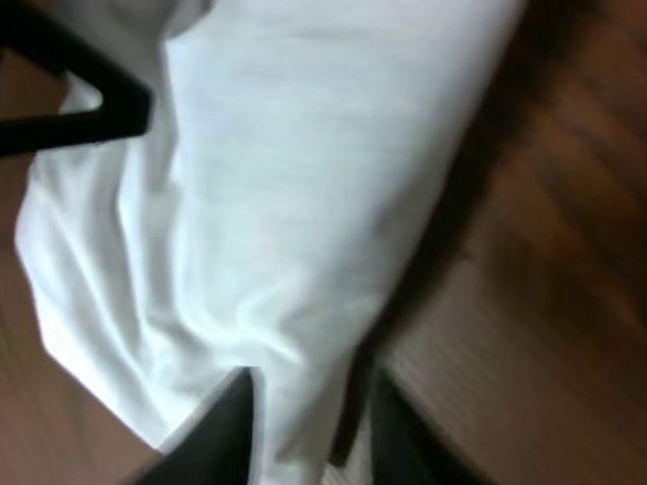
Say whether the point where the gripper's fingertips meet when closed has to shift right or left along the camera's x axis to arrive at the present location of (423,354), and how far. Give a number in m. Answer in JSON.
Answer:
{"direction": "right", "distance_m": 0.039}

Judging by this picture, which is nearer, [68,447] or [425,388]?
[425,388]

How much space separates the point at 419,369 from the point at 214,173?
10.0 centimetres

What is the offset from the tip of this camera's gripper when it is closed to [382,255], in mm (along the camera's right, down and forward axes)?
(19, -31, 32)

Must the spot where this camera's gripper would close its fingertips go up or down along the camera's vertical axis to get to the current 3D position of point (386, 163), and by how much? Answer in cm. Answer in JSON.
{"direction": "up", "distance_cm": 5.5}

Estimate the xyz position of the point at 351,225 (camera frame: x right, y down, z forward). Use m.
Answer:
(0.008, -0.005, 0.122)

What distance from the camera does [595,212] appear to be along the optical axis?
0.444ft

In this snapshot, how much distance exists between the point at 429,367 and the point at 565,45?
4.51 inches

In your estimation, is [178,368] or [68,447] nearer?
[178,368]

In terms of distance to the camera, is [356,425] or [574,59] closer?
[574,59]

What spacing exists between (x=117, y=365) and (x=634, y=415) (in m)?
0.178

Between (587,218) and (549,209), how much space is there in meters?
0.011

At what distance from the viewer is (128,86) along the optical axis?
0.411 ft

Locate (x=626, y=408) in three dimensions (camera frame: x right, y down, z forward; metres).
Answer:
(0.092, 0.051, 0.135)

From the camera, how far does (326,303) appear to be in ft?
0.429

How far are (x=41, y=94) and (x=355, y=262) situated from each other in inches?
8.67

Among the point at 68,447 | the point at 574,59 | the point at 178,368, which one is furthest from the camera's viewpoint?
the point at 68,447

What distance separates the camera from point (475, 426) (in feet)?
0.502

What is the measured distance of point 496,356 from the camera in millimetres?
149

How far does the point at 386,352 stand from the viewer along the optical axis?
0.542 feet

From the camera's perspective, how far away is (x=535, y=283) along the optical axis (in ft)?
0.469

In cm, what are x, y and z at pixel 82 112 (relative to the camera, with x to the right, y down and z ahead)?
(-6.9, -3.7, 12.3)

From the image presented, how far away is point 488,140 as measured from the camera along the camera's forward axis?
0.481ft

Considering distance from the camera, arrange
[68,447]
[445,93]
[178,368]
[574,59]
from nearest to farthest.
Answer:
[445,93]
[574,59]
[178,368]
[68,447]

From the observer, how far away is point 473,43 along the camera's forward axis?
10.4 centimetres

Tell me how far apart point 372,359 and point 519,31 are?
0.124 metres

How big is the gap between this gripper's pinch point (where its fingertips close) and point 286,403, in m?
0.055
